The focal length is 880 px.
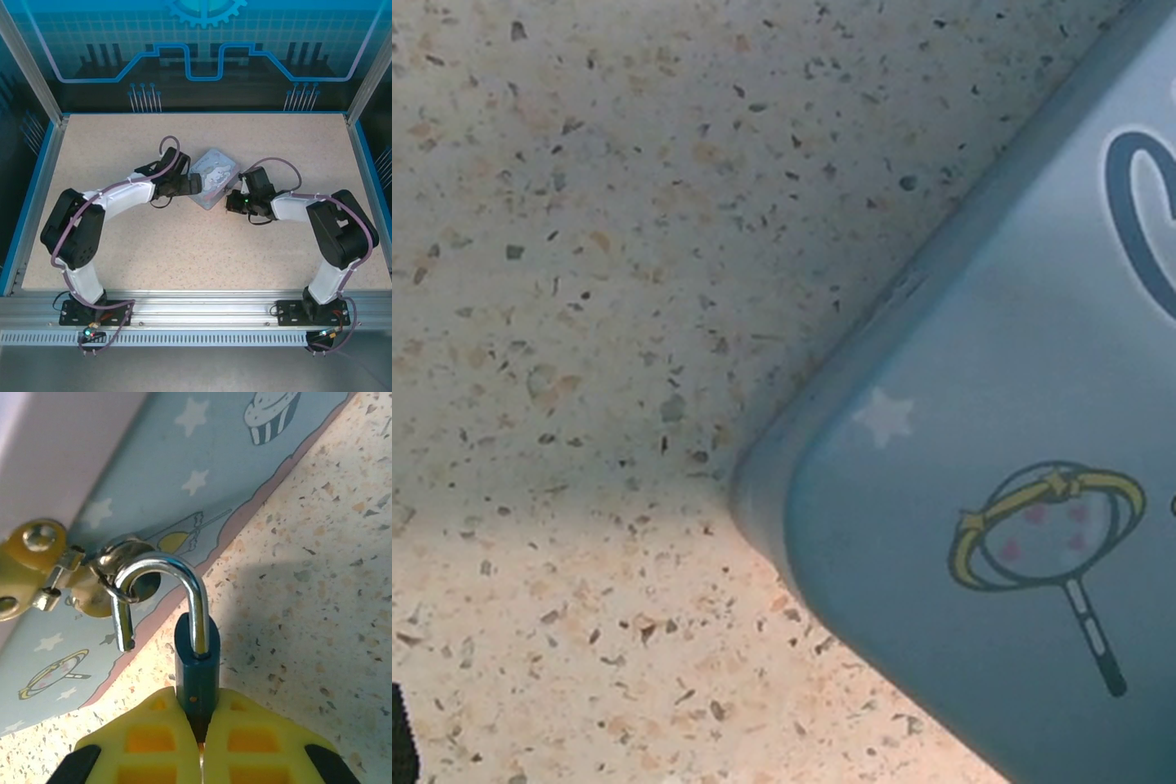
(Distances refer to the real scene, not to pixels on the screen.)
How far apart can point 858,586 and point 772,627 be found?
0.077 m

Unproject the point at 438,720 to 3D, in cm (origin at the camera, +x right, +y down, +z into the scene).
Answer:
(-5.8, 5.5, 14.8)

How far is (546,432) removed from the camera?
0.508 ft

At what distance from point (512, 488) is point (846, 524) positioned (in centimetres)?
8.6

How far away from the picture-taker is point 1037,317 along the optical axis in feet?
0.297

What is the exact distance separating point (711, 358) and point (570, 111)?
51 mm

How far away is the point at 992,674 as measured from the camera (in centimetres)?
8.7

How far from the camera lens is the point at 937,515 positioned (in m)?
0.087

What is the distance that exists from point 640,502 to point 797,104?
8.0cm

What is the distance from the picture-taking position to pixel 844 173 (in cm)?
16.8

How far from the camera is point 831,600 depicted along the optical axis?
0.279 ft

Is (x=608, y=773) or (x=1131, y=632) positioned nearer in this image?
(x=1131, y=632)

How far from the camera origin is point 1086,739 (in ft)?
0.291

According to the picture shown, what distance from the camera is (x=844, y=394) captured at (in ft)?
0.297

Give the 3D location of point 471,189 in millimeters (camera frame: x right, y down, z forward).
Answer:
(-55, -35, 156)

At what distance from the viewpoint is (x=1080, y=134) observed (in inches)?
3.67

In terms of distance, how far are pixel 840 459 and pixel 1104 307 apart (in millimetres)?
33

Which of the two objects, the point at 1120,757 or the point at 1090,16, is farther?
the point at 1090,16

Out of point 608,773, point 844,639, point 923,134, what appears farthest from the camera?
point 923,134

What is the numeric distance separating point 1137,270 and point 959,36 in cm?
10.0

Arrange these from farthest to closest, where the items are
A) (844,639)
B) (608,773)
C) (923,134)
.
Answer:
(923,134)
(608,773)
(844,639)

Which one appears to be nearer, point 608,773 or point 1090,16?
point 608,773

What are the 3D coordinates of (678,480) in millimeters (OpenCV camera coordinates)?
(-19, 16, 158)
